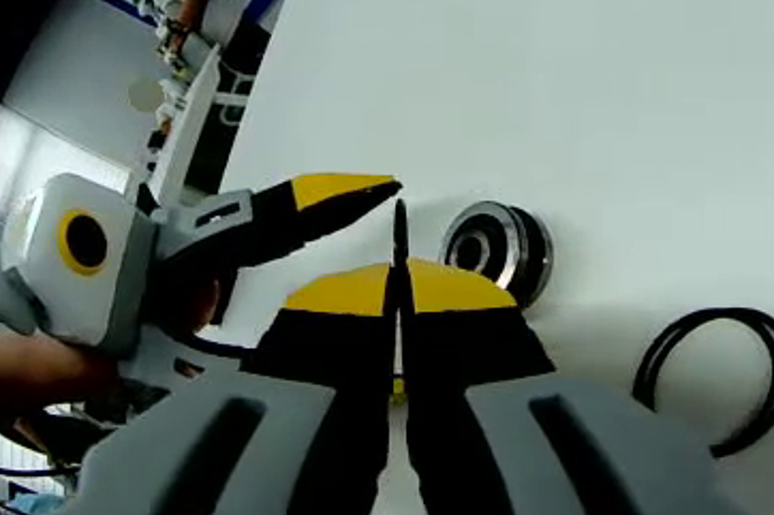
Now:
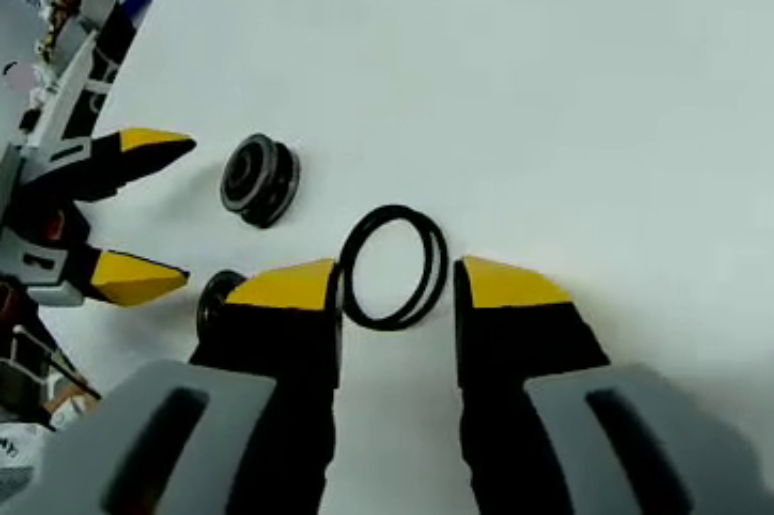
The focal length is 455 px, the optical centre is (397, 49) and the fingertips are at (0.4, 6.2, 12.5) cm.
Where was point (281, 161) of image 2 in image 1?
[531, 236]
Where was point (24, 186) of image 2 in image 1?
[163, 262]
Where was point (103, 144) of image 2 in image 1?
[268, 199]
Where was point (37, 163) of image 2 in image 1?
[178, 231]
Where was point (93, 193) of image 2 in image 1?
[261, 257]
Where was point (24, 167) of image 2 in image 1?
[160, 237]
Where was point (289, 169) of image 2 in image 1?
[542, 245]
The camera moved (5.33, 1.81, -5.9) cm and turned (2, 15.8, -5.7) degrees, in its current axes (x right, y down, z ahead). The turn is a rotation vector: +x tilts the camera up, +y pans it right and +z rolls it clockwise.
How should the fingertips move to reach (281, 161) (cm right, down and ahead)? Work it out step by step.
In image 1: (531, 236)
Lens distortion: too large to triangulate
Depth: about 19.9 cm
Right of the camera: about -5.3 cm
Down from the camera: about 5.1 cm
From the fingertips = (right, down, depth) - fingertips = (-5.3, 5.1, 19.9) - (0.4, 6.2, 12.5) = (-5.7, -1.1, 7.4) cm
Between the fingers? no
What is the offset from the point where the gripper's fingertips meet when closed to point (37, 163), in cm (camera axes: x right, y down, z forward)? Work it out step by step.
In image 1: (178, 231)
Lens distortion: noticeable, but triangulation still works here
Without the rotation = (178, 231) rotated by (-2, -15.8, 5.7) degrees = (-35, 256)
Disparity in y = 256 - 163 = 93 px
Pixels from centre = 256 - 49 = 207 px
Depth = (focal length * move down - pixels from centre * move ahead) / disparity = (455 * 1.81 - 207 * (-5.9)) / 93 = (823.55 - (-1221.3)) / 93 = 2044.85 / 93 = 22.0 cm
Right of the camera: about -23.5 cm
Down from the camera: about 7.4 cm
From the fingertips = (right, down, depth) - fingertips = (-23.5, 7.4, 22.0) - (0.4, 6.2, 12.5) = (-23.9, 1.2, 9.5) cm
Between the fingers? no
